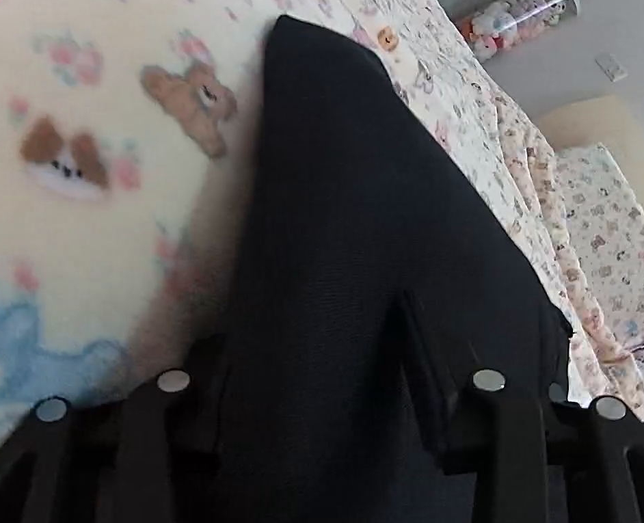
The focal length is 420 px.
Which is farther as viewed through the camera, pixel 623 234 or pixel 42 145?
pixel 623 234

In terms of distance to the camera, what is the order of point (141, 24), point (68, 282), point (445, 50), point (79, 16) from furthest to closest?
point (445, 50), point (141, 24), point (79, 16), point (68, 282)

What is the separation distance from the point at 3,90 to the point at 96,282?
0.05 metres

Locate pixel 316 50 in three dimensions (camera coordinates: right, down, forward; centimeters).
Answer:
(-0.3, -8.8, 16.1)

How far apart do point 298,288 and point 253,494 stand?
48 millimetres

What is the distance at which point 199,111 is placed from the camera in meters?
0.12

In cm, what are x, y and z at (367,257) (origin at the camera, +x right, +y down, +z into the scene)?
(1.2, -0.1, 11.4)

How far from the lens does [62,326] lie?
65 millimetres

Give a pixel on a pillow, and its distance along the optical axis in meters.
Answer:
(619,245), 0.938 meters

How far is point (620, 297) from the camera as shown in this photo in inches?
34.62

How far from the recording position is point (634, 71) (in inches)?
50.39

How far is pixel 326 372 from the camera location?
0.09 m

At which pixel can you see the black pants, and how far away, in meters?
(352,218), 0.116 meters

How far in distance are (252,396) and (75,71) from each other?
0.09 m

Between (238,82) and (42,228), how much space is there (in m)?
0.10

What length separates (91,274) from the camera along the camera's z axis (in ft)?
0.24

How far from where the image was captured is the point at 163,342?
0.09m

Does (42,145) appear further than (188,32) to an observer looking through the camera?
No

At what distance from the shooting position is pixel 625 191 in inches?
39.20
